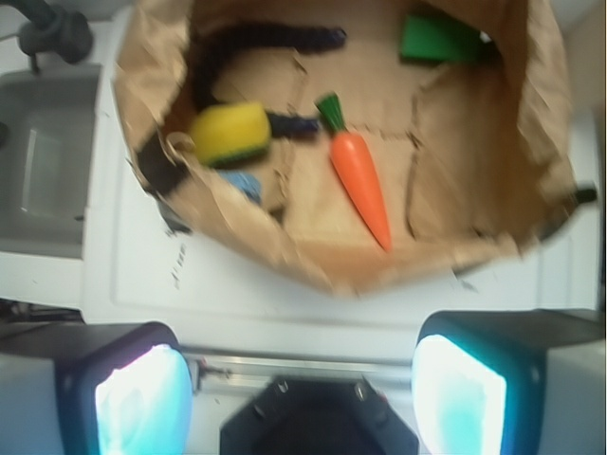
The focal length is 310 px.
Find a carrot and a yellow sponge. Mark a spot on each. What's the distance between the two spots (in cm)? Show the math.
Carrot: pixel (351, 156), depth ≈ 24.1 cm
Yellow sponge: pixel (229, 133), depth ≈ 22.4 cm
Offset in the image plane ≈ 9.2 cm
Depth offset = 24.1 - 22.4 = 1.7 cm
Distance = √(offset in the image plane² + depth offset²) = √(9.2² + 1.7²) = 9.4 cm
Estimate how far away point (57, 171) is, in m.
0.324
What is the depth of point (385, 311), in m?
0.251
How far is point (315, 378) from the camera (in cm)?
24.1
